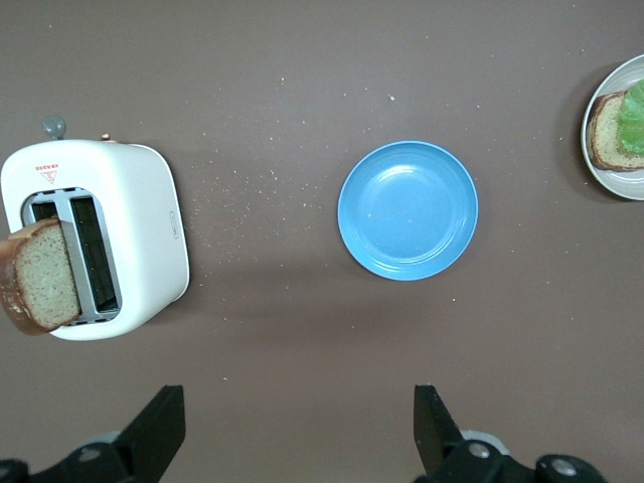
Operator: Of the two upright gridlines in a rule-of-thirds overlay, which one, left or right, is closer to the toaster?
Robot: left
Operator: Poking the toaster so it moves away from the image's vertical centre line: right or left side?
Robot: right
